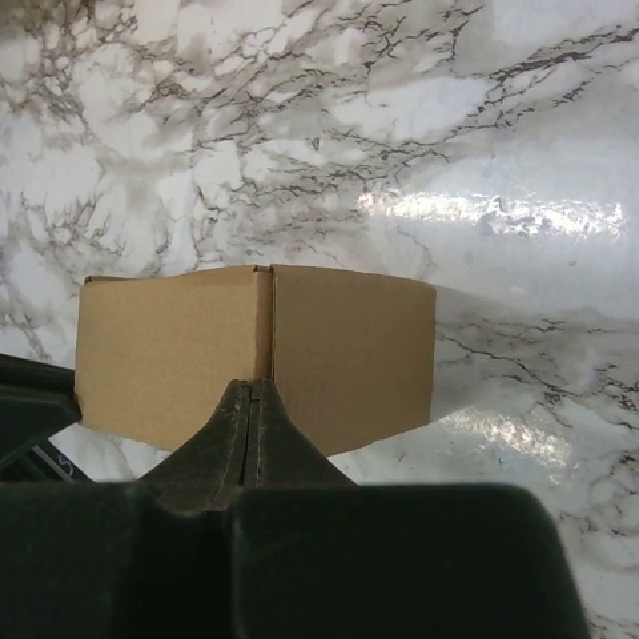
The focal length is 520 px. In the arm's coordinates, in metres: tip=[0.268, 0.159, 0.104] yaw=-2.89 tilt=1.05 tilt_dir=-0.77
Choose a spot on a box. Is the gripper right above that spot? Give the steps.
Box: pixel (344, 338)
Going straight down, the gripper lands at: (320, 379)
Gap right in the image: about 0.005 m
Gap up in the image: about 0.013 m
Image right, in the arm's axes = (cos(yaw), sin(yaw)) = (cos(-2.89), sin(-2.89)) = (-0.969, -0.249)
Image up, in the arm's axes = (-sin(yaw), cos(yaw)) = (0.249, -0.969)
Move = gap right * image right + gap up * image up = 0.005 * (-0.969, -0.249) + 0.013 * (0.249, -0.969) = (-0.002, -0.014) m
New position = tip + move = (0.268, 0.159) + (-0.002, -0.014) = (0.266, 0.145) m
Length of the move = sqrt((-0.002)^2 + (-0.014)^2) = 0.014 m
Lined up (within 0.02 m)? 0.014 < 0.02, so yes
